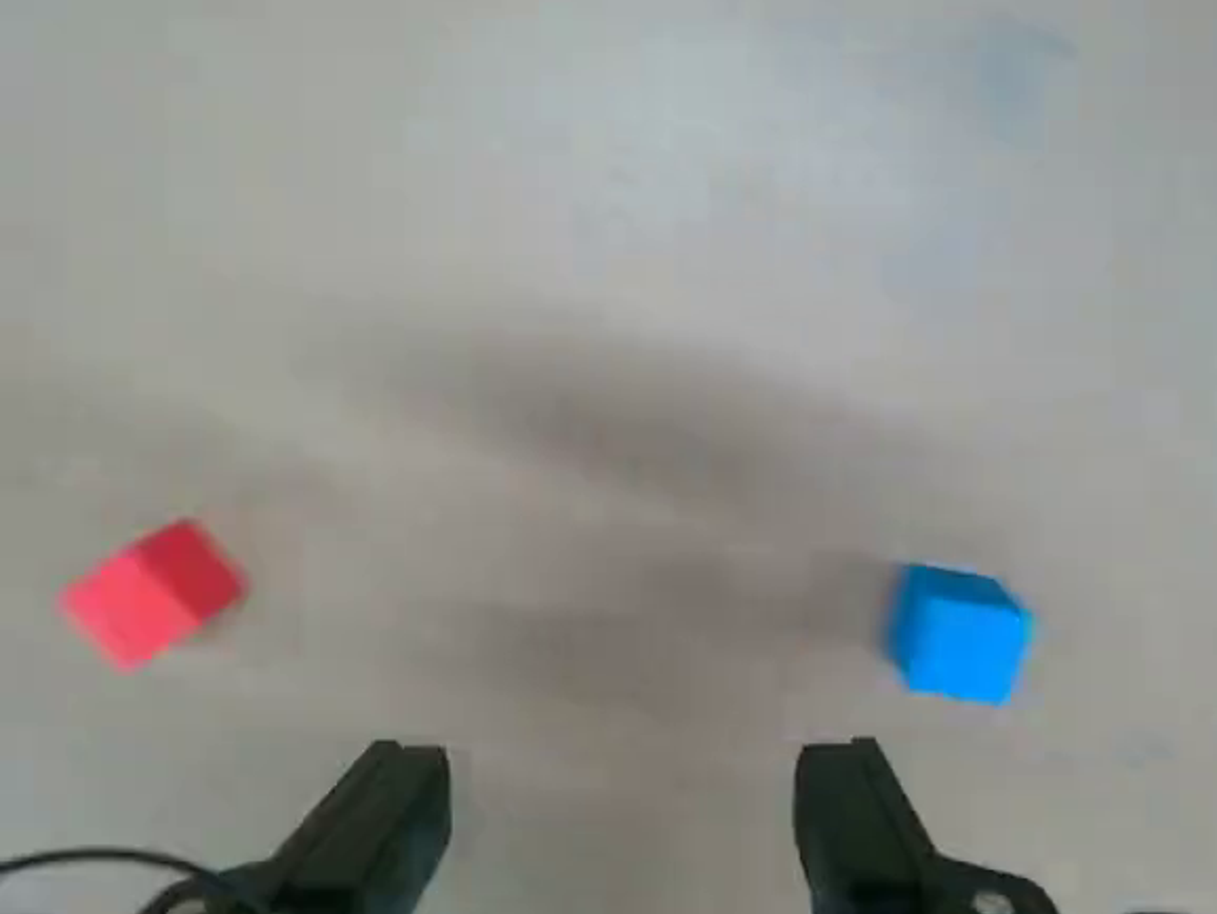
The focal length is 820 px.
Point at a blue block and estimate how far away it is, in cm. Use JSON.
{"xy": [956, 634], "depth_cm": 27.6}
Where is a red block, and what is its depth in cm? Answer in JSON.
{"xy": [154, 592], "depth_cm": 27.0}
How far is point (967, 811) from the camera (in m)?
0.33
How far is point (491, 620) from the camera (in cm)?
31.0
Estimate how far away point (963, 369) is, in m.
0.28
